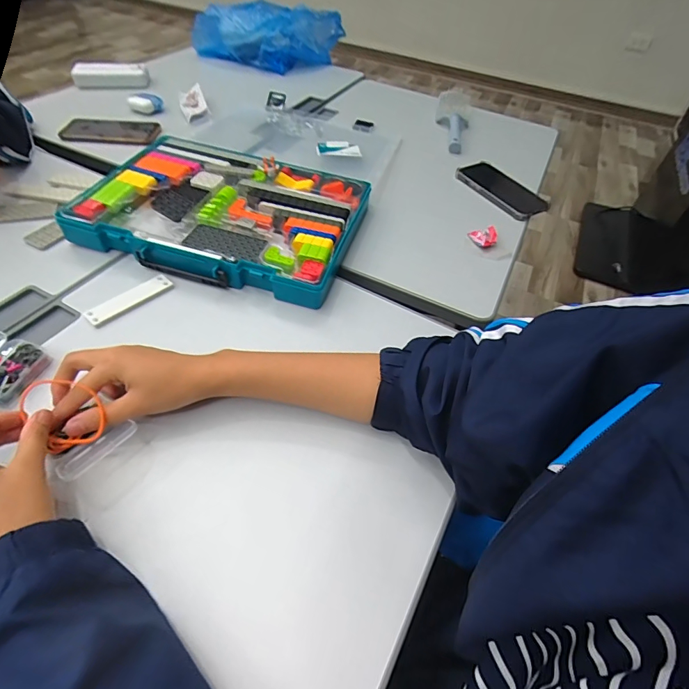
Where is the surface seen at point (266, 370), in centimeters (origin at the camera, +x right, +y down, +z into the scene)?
(-7.3, 2.4, 38.3)

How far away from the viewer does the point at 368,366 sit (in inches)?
15.28

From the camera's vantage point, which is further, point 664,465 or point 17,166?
point 17,166

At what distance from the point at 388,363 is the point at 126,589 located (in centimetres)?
26.7

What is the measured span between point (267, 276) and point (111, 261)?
22.0 centimetres

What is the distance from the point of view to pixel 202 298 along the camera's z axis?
0.508 metres

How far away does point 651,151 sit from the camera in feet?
7.054

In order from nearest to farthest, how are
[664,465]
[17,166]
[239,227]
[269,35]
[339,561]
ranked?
1. [664,465]
2. [339,561]
3. [239,227]
4. [17,166]
5. [269,35]

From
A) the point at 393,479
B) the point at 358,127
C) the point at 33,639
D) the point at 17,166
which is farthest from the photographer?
the point at 358,127

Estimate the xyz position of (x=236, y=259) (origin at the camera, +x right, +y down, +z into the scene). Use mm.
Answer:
(-133, -104, 505)

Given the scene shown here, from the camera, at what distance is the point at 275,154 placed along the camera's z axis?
766 millimetres

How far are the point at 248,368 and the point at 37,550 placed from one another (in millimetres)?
194

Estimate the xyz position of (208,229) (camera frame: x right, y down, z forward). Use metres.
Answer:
(-0.179, -0.151, 0.537)

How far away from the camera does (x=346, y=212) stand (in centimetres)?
58.0

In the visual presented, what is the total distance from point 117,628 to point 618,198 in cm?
225.7

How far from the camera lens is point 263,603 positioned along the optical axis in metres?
0.312

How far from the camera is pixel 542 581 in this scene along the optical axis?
0.187 metres

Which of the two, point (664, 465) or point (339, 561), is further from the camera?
point (339, 561)

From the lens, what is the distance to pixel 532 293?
1476mm

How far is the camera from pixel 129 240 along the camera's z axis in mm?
513

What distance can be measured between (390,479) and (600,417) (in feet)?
0.661

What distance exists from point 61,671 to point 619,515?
0.295 metres

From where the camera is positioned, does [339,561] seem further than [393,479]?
No
